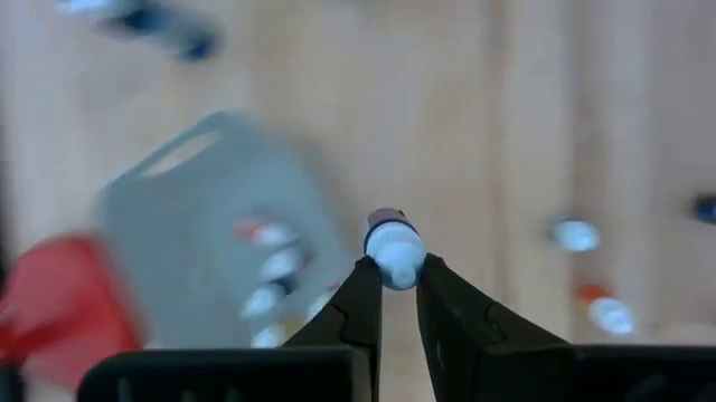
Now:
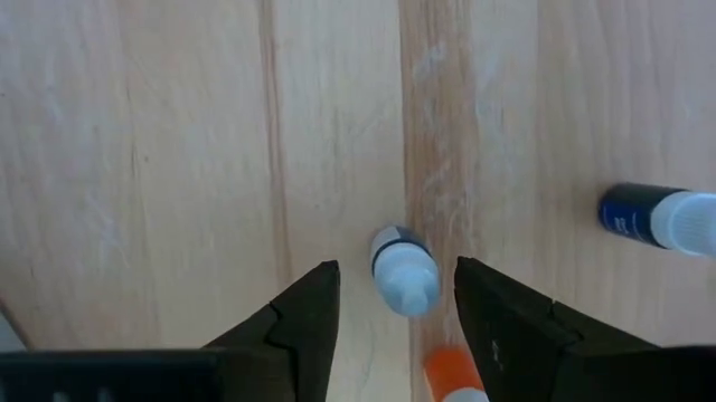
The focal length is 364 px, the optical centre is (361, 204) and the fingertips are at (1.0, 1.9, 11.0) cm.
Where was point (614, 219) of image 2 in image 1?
[704, 213]
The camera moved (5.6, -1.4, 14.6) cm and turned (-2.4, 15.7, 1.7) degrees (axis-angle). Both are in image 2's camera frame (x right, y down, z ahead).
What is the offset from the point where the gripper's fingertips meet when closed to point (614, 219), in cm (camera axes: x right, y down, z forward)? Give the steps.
Same point in image 1: (704, 213)
Lens distortion: small
Corrected for the turn = (704, 213) rotated by (2.4, -15.7, -1.7) degrees = (551, 190)
Parallax in x = 551 − 614 = -63 px
Pixels from centre = 551 − 361 = 190 px
Depth = (focal length × move right − pixels from centre × move ahead) / parallax = (364 × 5.6 − 190 × 14.6) / (-63) = (2038.4 − 2774) / (-63) = -735.6 / (-63) = 11.7 cm
Right of the camera = (x − centre x) × depth / focal length = (614 − 361) × 11.7 / 364 = 8.1 cm
Down from the camera = (y − centre y) × depth / focal length = (219 − 204) × 11.7 / 364 = 0.5 cm
From the fingertips = (right, down, depth) − fingertips = (8.1, 0.5, 11.7) − (1.0, 1.9, 11.0) = (7.1, -1.4, 0.7) cm
Would the fingertips close on that exact spot? no
